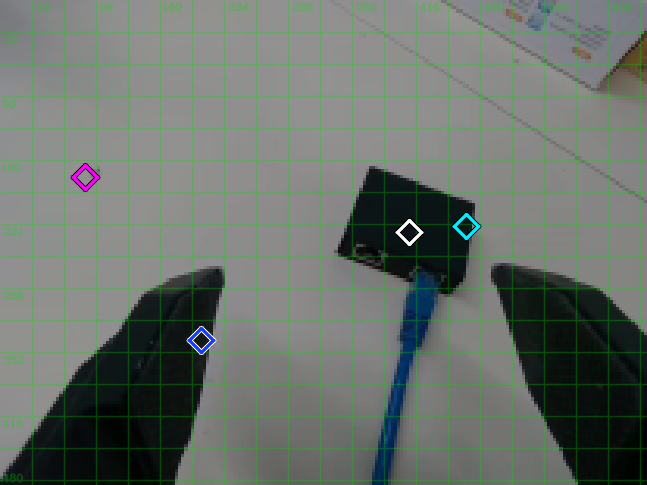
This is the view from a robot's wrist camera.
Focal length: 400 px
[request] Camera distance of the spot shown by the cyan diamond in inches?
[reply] 7.3 inches.
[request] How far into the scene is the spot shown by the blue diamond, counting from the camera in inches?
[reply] 3.4 inches.
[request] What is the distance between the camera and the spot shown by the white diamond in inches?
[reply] 7.0 inches.
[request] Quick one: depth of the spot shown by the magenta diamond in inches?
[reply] 7.7 inches.
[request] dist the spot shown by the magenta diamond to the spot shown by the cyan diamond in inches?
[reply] 7.3 inches.
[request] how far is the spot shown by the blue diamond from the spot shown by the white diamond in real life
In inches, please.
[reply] 4.6 inches.
